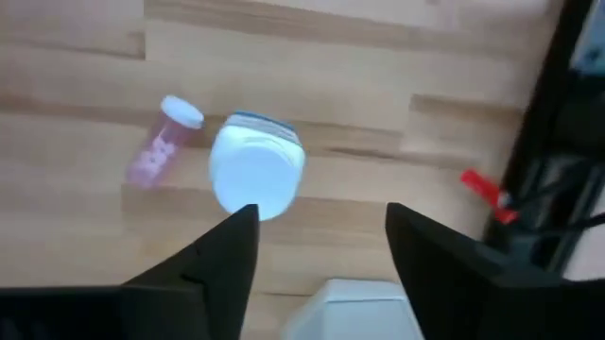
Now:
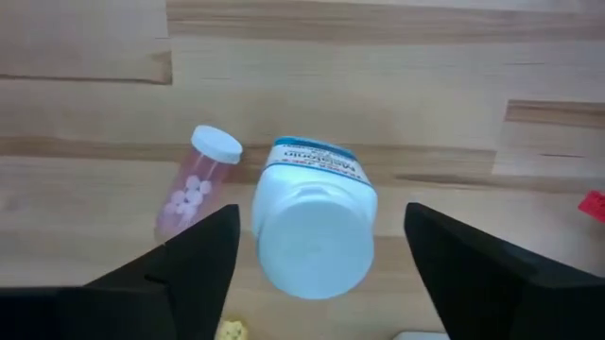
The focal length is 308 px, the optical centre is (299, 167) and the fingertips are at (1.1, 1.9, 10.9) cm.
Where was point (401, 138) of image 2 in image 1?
[331, 117]
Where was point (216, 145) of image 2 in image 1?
[182, 113]
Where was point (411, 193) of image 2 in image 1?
[337, 162]
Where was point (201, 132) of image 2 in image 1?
[169, 101]
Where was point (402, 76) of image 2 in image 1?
[335, 69]
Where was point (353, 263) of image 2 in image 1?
[279, 191]
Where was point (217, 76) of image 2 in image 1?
[185, 56]
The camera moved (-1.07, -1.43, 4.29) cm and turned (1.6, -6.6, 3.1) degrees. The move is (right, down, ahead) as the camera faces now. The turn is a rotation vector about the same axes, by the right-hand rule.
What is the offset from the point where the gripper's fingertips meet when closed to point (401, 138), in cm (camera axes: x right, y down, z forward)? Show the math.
In image 1: (331, 117)
Lens distortion: small
With the camera's turn undone = (331, 117) rotated by (-1.6, 6.6, -3.1) degrees = (365, 122)
Parallax in x = 365 - 401 = -36 px
Pixels from centre = 365 - 299 = 66 px
Depth = (focal length * move right - pixels from centre * move ahead) / parallax = (308 * (-1.07) - 66 * 4.29) / (-36) = (-329.56 - 283.14) / (-36) = -612.7 / (-36) = 17.0 cm
Right of the camera = (x - centre x) * depth / focal length = (401 - 299) * 17.0 / 308 = 5.6 cm
Down from the camera = (y - centre y) * depth / focal length = (138 - 167) * 17.0 / 308 = -1.6 cm
From the fingertips = (right, down, depth) - fingertips = (5.6, -1.6, 17.0) - (1.1, 1.9, 10.9) = (4.5, -3.5, 6.1) cm
If I closed now, would that point be between the fingertips? no
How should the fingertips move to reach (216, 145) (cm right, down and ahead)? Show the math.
In image 1: (182, 113)
Lens distortion: small
With the camera's turn undone = (182, 113) rotated by (-1.6, 6.6, -3.1) degrees = (219, 129)
Parallax in y = 129 - 145 = -16 px
Pixels from centre = 129 - 167 = -38 px
Depth = (focal length * move down - pixels from centre * move ahead) / parallax = (308 * (-1.43) - (-38) * 4.29) / (-16) = (-440.44 - (-163.02)) / (-16) = -277.42 / (-16) = 17.3 cm
Right of the camera = (x - centre x) * depth / focal length = (216 - 299) * 17.3 / 308 = -4.7 cm
Down from the camera = (y - centre y) * depth / focal length = (145 - 167) * 17.3 / 308 = -1.2 cm
From the fingertips = (right, down, depth) - fingertips = (-4.7, -1.2, 17.3) - (1.1, 1.9, 10.9) = (-5.8, -3.1, 6.4) cm
If I closed now, would that point be between the fingertips? no
